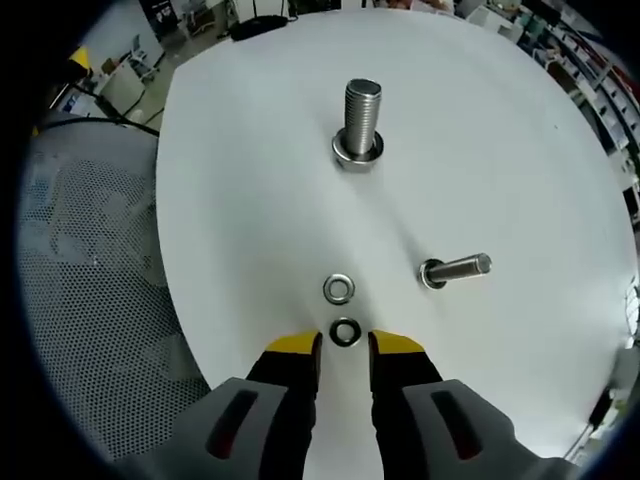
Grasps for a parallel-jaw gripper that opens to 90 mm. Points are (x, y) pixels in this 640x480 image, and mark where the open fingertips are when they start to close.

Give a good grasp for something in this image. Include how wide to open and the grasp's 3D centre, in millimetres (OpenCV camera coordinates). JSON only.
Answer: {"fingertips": [[448, 240], [458, 302]], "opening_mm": 35, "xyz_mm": [66, 17, 101]}

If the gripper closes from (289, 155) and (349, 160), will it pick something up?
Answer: No

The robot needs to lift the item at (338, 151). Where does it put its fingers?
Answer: [[326, 121], [393, 130]]

